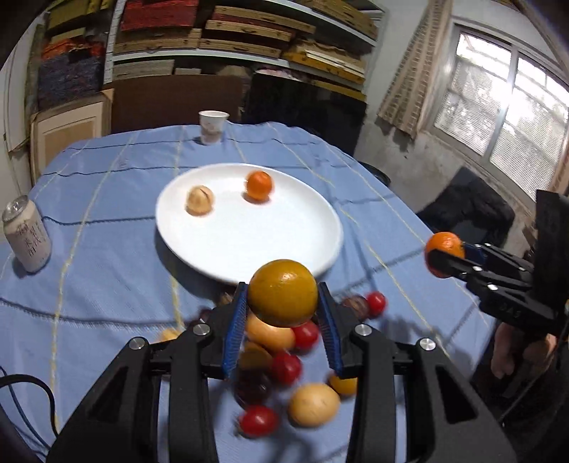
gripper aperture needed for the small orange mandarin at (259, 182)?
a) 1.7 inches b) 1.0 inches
a)
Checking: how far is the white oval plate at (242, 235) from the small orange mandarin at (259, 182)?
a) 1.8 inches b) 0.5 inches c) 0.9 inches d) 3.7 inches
d)
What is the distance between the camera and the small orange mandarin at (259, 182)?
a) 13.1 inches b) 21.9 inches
a)
